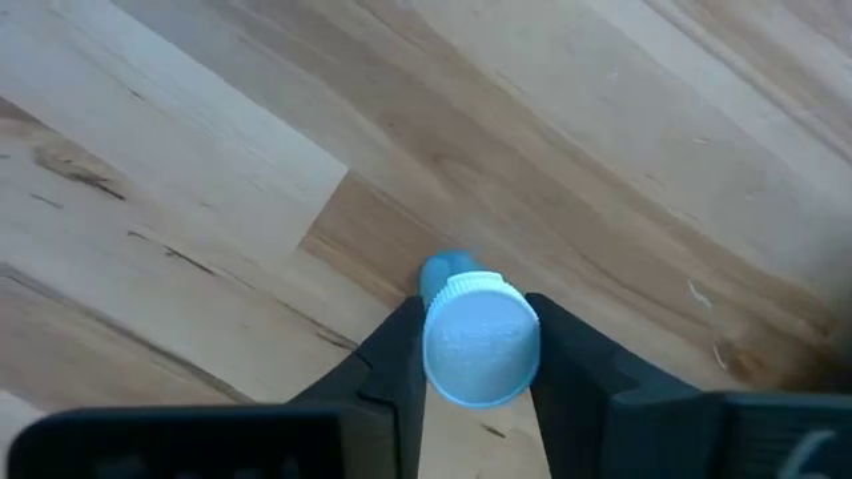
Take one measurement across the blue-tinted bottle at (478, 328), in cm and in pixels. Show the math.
Actual span ≈ 2.4 cm
Endpoints: (422, 331), (539, 325)
Span in pixels = √((539 - 422)² + (331 - 325)²) = 117 px
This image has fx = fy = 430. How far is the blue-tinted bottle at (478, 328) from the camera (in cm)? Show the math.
Distance = focal length × actual span / span in pixels = 430 × 2.4 / 117 = 8.8 cm
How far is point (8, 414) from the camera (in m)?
0.155
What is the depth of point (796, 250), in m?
0.159
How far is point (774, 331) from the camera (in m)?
0.163
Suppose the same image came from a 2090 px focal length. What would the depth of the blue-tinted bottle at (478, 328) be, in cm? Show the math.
Distance = focal length × actual span / span in pixels = 2090 × 2.4 / 117 = 42.9 cm
